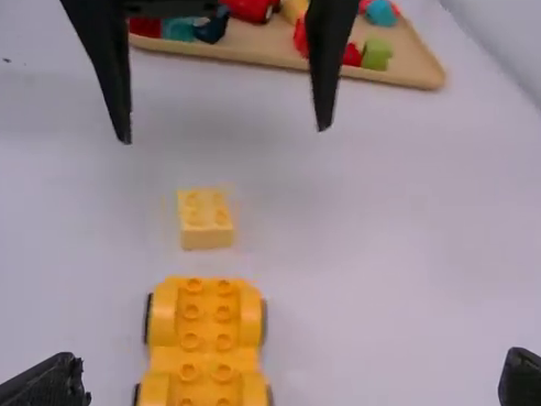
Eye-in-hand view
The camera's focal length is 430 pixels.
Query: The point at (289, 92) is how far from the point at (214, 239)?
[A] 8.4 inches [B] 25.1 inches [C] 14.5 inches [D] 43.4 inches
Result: [A]
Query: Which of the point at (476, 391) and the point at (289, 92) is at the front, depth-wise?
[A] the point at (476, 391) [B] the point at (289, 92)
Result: [A]
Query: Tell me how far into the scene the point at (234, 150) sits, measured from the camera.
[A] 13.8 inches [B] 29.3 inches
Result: [A]
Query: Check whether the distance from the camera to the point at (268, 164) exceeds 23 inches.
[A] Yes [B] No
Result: [B]
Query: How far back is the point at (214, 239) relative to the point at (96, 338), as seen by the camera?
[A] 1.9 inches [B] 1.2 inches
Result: [A]
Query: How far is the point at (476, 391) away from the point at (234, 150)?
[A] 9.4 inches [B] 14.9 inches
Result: [A]
